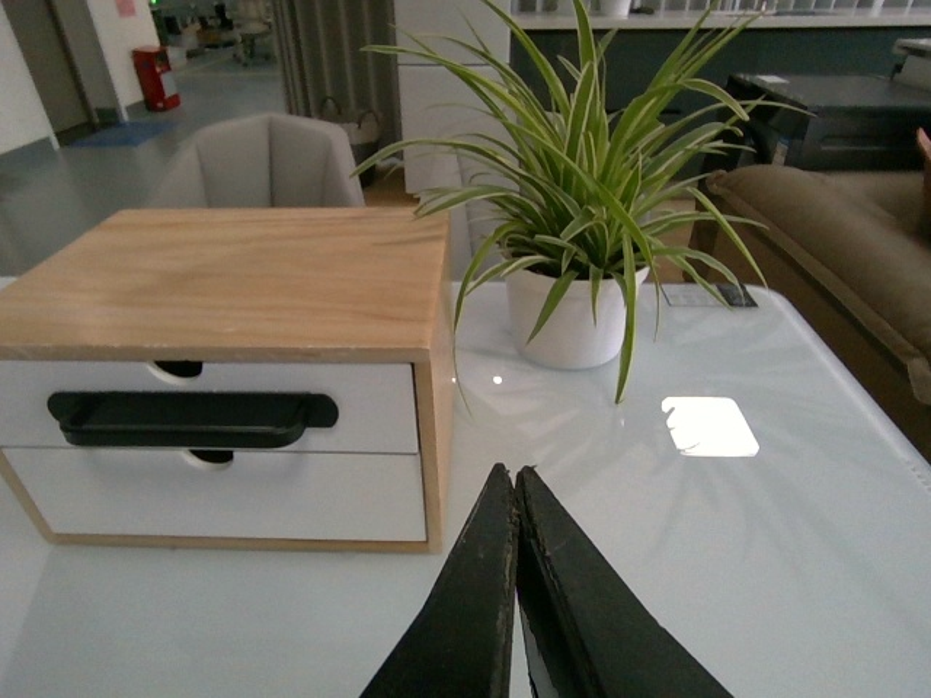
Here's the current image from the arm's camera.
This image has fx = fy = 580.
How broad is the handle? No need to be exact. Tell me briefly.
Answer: It's about 37 mm across.
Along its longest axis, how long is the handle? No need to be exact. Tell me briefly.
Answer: It measures roughly 186 mm.
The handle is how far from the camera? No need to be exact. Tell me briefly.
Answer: It's about 385 mm away.
